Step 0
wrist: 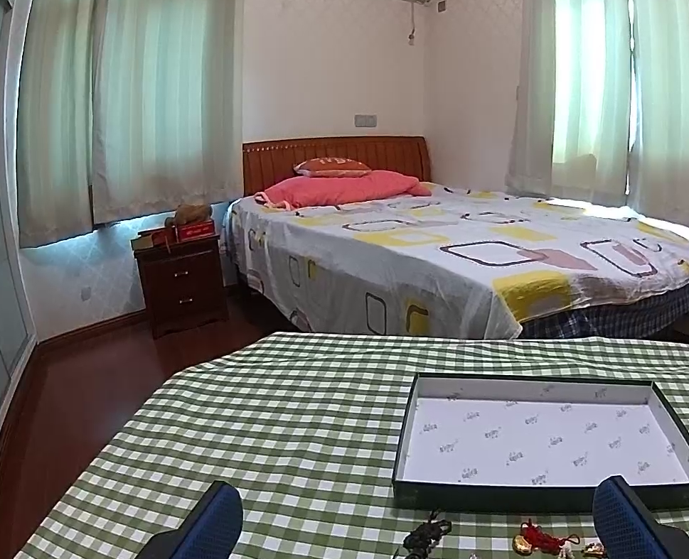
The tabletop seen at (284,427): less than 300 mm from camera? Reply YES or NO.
NO

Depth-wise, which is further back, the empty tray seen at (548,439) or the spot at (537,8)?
spot at (537,8)

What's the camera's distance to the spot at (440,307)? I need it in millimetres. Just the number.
921

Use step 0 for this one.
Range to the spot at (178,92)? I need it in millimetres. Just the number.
2259

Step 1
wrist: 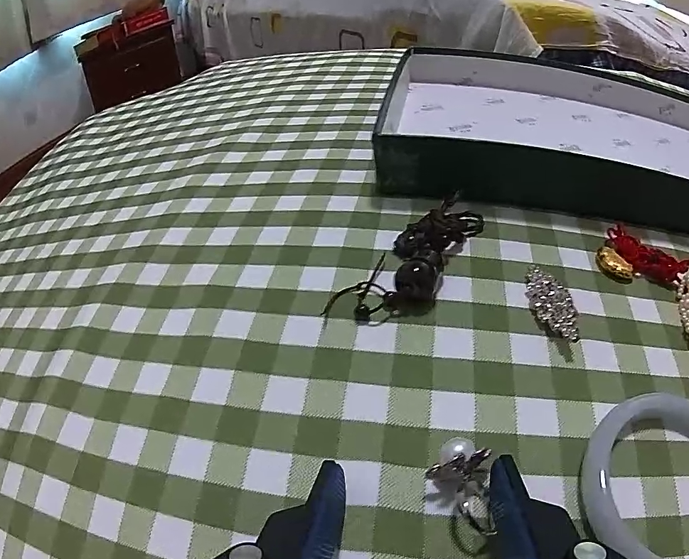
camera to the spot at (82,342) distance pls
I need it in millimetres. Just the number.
179

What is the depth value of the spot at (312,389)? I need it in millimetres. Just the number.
148

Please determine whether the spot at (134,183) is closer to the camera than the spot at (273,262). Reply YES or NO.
NO

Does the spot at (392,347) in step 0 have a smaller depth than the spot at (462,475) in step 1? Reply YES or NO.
NO

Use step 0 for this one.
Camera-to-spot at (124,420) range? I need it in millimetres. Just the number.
1467

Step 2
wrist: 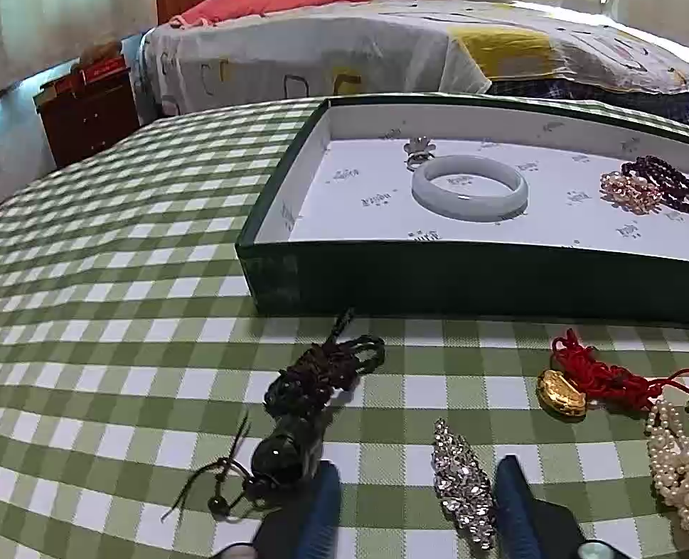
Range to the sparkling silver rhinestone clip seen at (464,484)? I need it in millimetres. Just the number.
113

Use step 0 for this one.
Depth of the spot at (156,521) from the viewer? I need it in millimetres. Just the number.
367

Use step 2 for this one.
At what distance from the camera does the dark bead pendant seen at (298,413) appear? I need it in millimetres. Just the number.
136

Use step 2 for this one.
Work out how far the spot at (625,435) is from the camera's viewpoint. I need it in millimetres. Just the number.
121

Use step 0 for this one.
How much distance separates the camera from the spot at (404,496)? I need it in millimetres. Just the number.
360

